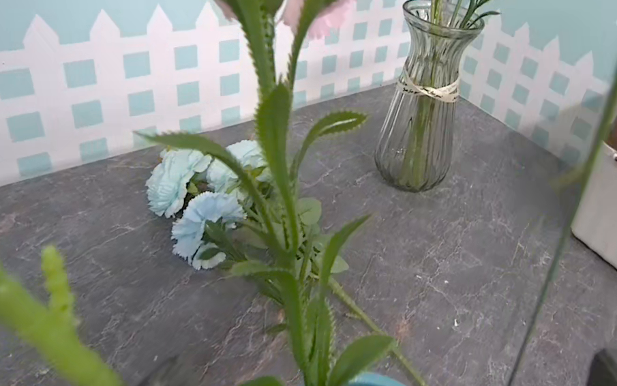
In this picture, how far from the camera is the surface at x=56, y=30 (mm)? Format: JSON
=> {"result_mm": 535}
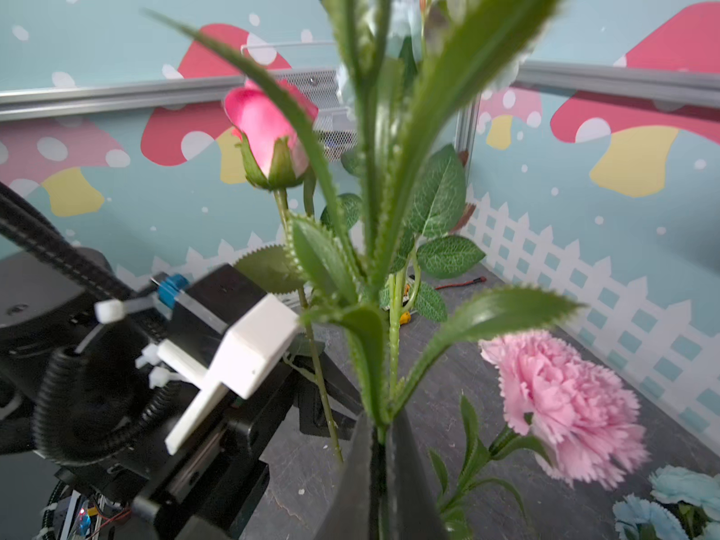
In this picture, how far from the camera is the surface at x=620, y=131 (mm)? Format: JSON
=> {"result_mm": 458}
